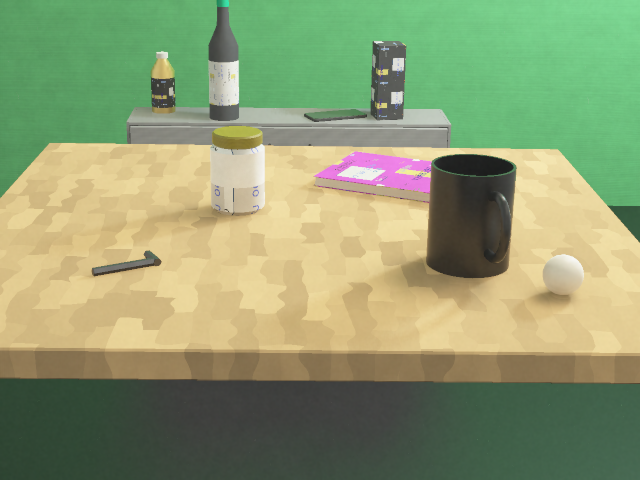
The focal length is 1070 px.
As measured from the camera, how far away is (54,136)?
11.937 ft

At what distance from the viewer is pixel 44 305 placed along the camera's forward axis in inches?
39.66

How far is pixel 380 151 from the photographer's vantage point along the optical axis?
1.561 meters

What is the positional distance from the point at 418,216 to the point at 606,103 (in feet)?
8.489

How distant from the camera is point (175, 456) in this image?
2.163 m

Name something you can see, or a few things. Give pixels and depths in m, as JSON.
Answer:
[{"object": "hex key", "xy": [128, 265], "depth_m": 1.093}, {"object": "jar", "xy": [237, 170], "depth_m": 1.244}]

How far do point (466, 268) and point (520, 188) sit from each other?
34.1 cm

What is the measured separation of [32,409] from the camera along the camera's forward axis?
2337 mm

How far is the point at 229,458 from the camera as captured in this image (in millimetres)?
2160

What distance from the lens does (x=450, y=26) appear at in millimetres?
3566

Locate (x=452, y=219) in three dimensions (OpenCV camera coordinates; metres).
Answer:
(0.134, -0.021, 1.078)

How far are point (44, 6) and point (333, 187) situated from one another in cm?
240.5

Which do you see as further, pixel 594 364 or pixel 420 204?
pixel 420 204

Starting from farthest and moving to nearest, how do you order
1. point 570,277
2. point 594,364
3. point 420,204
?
point 420,204 > point 570,277 > point 594,364

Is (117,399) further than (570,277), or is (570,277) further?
(117,399)

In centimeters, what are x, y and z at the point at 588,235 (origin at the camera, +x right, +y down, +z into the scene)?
(30.8, -0.5, 122.3)

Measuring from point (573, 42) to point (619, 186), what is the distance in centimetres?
54.9

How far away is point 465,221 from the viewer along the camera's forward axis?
1073mm
